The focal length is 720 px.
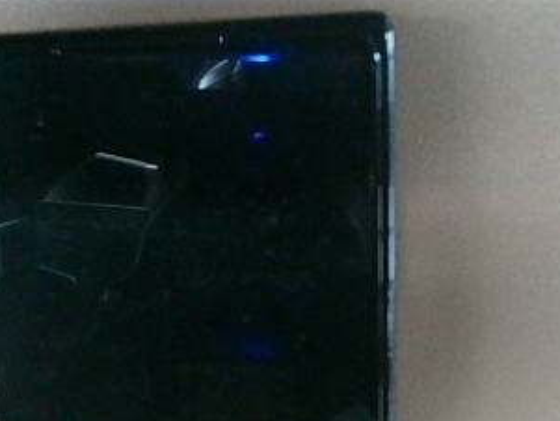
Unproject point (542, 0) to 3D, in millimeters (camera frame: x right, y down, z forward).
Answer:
(40, -32, 114)

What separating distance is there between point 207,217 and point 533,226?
5.7cm

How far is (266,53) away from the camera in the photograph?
0.102 meters

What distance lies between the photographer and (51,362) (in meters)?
0.118

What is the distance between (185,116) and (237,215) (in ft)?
0.054

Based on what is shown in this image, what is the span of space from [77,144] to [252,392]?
4.8cm

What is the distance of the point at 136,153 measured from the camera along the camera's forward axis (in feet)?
0.352

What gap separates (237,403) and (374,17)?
0.211 ft

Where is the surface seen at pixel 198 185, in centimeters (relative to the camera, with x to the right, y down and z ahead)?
(-1.2, -0.4, 10.8)

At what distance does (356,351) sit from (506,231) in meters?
0.034

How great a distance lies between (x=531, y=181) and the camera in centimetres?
12.3

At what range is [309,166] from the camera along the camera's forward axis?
0.106 m

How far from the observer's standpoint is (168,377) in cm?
11.8

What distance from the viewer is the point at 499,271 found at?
127 mm

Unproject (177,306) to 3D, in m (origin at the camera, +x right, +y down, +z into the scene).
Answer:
(-0.016, 0.015, 0.114)

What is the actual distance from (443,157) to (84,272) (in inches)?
2.42

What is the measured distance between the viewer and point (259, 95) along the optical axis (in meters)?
0.104

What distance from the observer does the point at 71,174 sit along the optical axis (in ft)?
0.356
